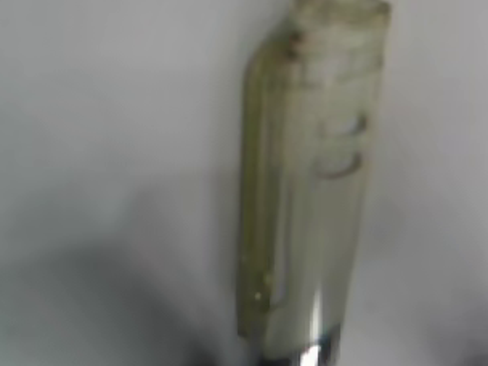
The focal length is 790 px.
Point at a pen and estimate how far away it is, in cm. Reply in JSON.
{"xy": [313, 74], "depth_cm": 8.8}
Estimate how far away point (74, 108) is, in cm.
9.5
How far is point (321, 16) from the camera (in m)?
0.087
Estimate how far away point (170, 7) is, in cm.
9.0
